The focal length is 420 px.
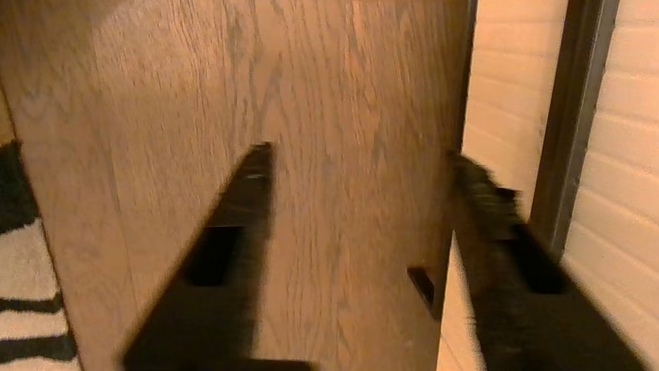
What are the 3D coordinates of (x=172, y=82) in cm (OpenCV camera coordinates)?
(-16.8, -11.0, 44.3)

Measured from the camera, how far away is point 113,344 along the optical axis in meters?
0.54

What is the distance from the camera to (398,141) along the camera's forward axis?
0.52 meters

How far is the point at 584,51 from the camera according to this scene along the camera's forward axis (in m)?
0.22

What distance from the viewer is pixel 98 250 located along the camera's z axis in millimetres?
492

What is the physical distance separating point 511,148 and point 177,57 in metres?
0.34

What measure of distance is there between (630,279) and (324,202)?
0.35 meters

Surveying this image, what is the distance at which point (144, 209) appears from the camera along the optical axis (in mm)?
484

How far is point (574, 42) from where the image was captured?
0.23 meters

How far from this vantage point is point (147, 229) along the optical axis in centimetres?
49.3

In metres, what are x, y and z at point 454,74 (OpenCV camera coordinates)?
(0.148, -0.131, 0.498)

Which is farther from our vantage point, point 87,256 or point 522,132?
point 87,256

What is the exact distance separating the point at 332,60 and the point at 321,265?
0.26 metres

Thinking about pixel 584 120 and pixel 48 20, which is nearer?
pixel 584 120

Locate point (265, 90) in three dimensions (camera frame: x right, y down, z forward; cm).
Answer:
(-7.2, -10.6, 46.4)

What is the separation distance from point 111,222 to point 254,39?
0.879ft

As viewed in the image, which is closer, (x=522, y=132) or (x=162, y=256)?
(x=522, y=132)

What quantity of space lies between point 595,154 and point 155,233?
0.45 m

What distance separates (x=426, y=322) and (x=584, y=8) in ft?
1.61

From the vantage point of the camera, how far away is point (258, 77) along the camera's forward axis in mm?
458

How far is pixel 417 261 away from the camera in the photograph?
0.58 metres
